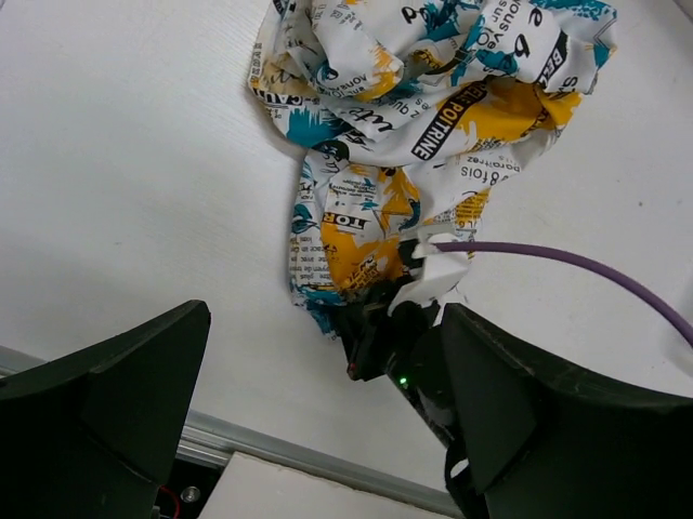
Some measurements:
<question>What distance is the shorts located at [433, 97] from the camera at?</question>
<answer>349 mm</answer>
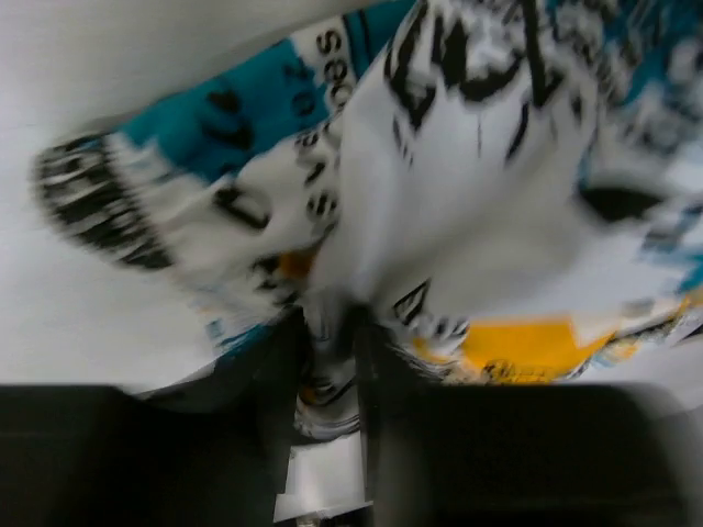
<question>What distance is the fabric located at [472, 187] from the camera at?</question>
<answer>111 mm</answer>
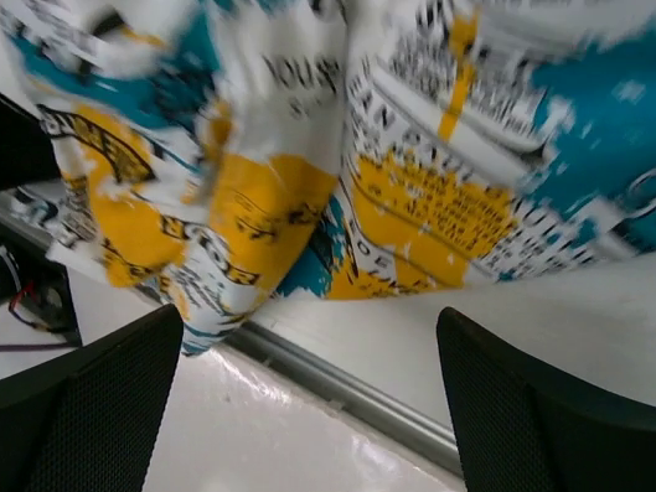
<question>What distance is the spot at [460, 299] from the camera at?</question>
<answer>210 mm</answer>
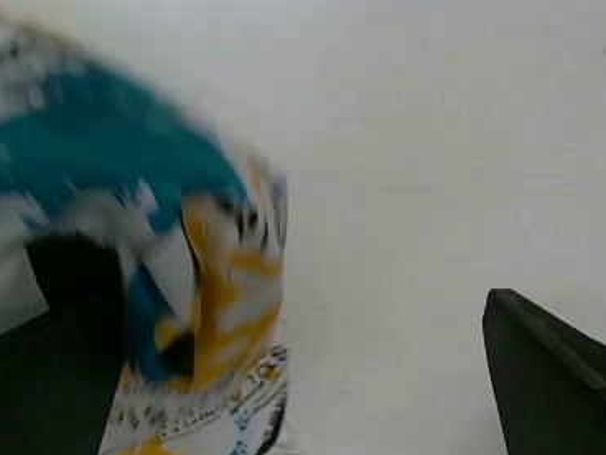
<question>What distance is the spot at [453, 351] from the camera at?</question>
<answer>456 mm</answer>
